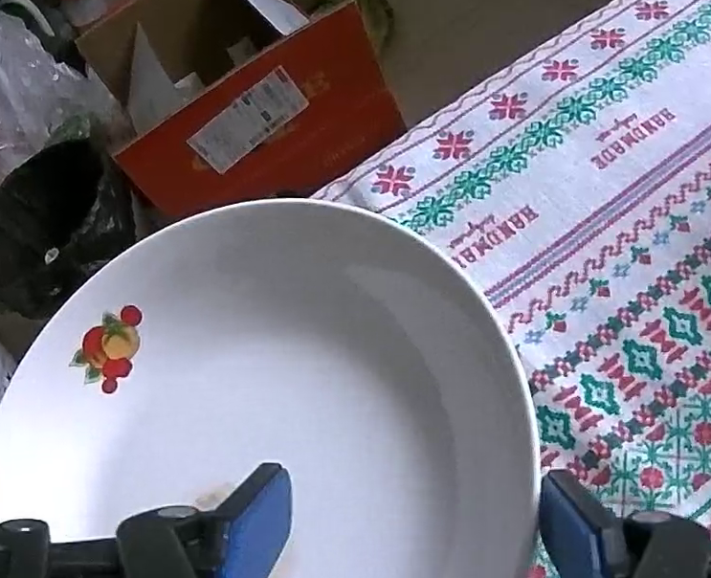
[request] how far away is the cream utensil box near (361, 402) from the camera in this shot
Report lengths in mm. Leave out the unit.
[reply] no cream utensil box in view
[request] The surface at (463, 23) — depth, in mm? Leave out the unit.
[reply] 1189
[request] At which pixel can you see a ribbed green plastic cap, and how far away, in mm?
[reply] not visible
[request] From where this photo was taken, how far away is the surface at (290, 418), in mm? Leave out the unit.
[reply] 192
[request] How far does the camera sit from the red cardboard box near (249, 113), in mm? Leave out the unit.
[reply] 746
